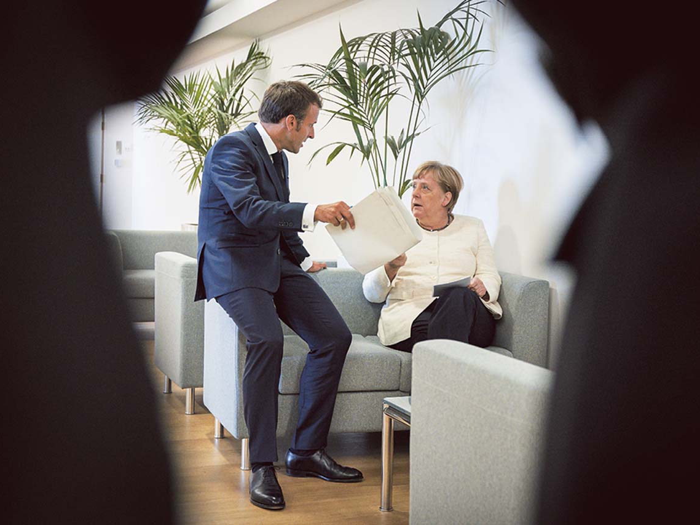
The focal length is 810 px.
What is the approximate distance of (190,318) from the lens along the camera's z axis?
11.3 feet

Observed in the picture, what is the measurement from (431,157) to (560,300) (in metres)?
3.76

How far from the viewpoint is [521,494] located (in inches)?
20.0

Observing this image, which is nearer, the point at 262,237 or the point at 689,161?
the point at 689,161

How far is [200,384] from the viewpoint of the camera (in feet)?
11.4

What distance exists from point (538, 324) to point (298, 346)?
0.90 meters

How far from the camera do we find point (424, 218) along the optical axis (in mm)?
3314

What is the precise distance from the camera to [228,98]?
5445mm

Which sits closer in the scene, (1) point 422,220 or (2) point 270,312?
(2) point 270,312

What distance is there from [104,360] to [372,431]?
3.00 metres

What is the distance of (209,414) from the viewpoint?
11.7ft

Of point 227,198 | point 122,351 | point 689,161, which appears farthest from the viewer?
point 227,198

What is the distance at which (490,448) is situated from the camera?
113 cm

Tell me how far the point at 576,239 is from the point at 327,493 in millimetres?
2413

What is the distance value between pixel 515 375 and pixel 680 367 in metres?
0.82

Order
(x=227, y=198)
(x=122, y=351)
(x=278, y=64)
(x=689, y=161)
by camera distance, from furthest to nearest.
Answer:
1. (x=278, y=64)
2. (x=227, y=198)
3. (x=689, y=161)
4. (x=122, y=351)

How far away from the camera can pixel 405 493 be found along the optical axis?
264 centimetres

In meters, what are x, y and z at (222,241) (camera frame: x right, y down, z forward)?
(-0.40, -0.07, 2.52)

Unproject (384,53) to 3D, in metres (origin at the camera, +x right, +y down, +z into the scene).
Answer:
(0.17, -1.04, 4.03)

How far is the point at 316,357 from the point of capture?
9.08 ft

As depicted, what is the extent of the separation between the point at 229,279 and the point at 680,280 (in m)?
2.33

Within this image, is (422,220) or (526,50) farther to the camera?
(422,220)

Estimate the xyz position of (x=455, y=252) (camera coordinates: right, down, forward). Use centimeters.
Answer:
(43, -4, 325)
